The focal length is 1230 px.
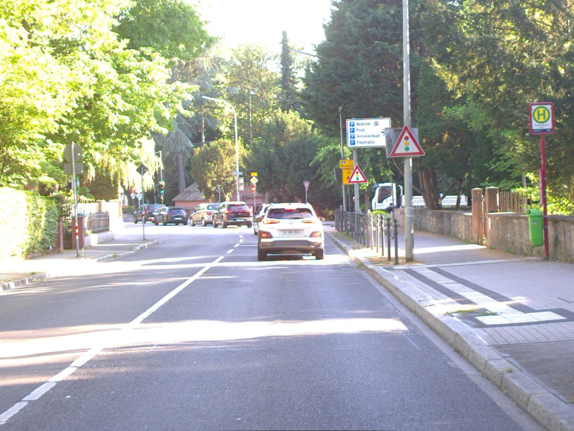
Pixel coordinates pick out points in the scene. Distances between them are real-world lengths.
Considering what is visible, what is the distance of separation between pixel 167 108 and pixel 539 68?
23.0 m

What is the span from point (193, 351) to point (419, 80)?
46068 millimetres

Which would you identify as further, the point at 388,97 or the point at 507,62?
the point at 388,97

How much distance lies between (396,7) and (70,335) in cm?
4363

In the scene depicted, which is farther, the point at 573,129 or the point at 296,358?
the point at 573,129

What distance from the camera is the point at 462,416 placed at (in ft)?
29.8

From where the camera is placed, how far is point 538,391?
9.55 m

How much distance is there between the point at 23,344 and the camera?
14.6 m

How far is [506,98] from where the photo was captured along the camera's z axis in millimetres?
31250

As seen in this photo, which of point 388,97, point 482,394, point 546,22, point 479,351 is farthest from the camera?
point 388,97

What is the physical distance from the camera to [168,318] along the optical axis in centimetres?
1705

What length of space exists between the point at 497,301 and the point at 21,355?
6.75m

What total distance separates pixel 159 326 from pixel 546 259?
40.6 feet

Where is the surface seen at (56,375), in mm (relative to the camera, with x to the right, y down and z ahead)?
(-2124, 1466, 11352)

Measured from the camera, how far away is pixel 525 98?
99.0 feet

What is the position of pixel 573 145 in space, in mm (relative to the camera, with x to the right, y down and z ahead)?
(6468, -1566, 27642)

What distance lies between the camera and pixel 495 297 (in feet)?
57.4

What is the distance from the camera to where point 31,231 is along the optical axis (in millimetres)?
35009

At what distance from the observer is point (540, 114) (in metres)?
29.0

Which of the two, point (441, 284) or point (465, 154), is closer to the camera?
point (441, 284)

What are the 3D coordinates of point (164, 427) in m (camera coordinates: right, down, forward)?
(-0.87, 1.49, 8.71)

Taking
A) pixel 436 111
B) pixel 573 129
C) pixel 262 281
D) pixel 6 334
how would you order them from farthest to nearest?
1. pixel 436 111
2. pixel 573 129
3. pixel 262 281
4. pixel 6 334

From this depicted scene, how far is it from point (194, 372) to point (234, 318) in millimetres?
5416
